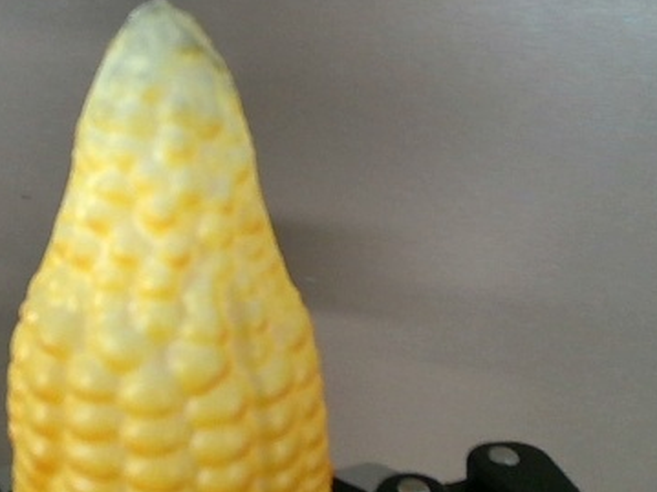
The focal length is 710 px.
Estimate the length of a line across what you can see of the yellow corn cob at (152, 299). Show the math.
Physical span ~ 3.8 cm
Opposite edges: (22, 305), (296, 294)
Span in the image = sqrt((296 - 22)**2 + (305 - 294)**2) = 274 px
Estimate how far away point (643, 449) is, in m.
0.23
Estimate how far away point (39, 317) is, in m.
0.09
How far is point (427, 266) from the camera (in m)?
0.23
